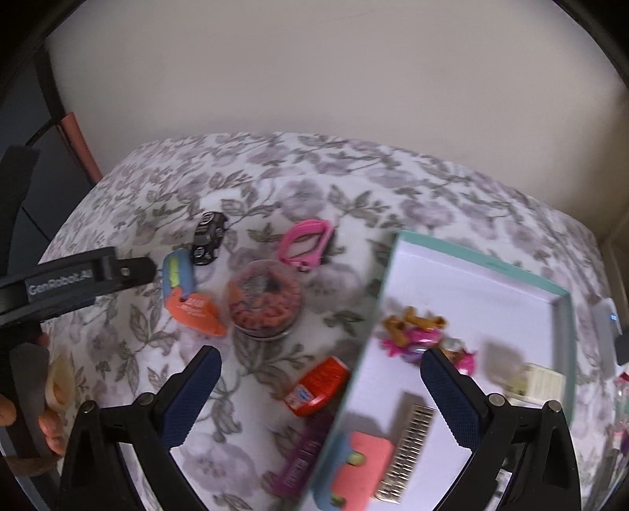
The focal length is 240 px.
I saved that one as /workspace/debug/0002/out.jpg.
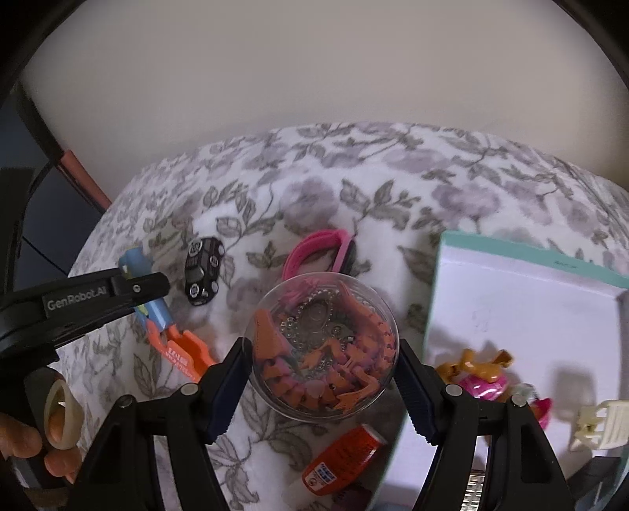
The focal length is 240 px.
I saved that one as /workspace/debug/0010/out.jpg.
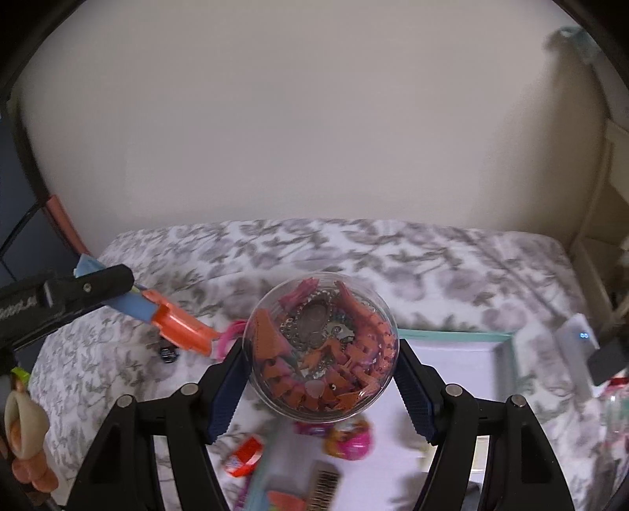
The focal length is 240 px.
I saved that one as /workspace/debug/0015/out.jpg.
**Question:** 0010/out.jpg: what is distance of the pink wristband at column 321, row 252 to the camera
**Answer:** 0.205 m.

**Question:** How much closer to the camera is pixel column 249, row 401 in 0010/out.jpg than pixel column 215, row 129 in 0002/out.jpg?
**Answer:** 0.325 m.

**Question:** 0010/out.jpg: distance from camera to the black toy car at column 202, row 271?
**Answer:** 0.208 m.

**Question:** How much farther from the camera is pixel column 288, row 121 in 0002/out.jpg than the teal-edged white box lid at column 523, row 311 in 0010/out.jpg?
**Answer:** 0.285 m.

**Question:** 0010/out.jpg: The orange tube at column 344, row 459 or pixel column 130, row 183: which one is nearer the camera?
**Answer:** The orange tube at column 344, row 459.

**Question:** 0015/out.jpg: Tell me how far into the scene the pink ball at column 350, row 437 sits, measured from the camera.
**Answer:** 0.166 m.

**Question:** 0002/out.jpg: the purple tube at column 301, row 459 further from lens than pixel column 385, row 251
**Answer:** No.

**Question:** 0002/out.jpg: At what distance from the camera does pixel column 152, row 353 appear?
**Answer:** 0.203 m.

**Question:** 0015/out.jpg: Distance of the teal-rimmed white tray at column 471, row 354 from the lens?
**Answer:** 0.221 m.

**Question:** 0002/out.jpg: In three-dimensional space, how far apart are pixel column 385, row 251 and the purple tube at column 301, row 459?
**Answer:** 0.211 m.

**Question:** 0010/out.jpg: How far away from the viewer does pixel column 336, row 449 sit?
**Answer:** 0.113 m.

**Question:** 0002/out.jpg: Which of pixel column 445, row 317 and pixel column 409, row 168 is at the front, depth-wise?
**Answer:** Pixel column 445, row 317.

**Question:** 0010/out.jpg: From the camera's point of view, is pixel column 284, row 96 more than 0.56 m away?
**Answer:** No.

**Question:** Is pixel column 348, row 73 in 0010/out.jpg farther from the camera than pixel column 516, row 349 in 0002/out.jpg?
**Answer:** Yes.

